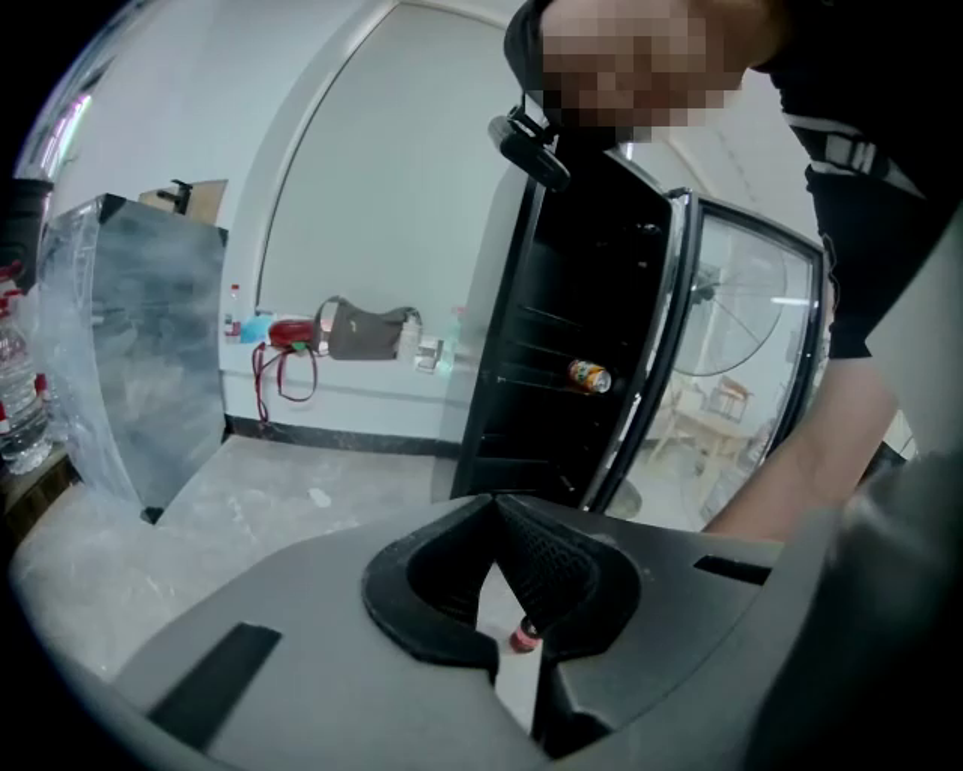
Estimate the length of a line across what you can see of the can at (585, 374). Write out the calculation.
True span ≈ 12.4 cm
Edge pixels: (569, 366), (610, 386)
Span in the image = √((610 - 569)² + (386 - 366)²) = 46 px
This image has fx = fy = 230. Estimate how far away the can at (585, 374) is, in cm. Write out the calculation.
Distance from the camera = focal length × true span / span in the image = 230 × 12.4 / 46 = 62.0 cm
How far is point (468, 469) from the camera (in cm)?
42.4
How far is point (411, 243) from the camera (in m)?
0.918
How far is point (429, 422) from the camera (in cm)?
105.2
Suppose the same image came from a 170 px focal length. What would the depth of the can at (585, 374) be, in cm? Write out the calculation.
Distance from the camera = focal length × true span / span in the image = 170 × 12.4 / 46 = 45.8 cm
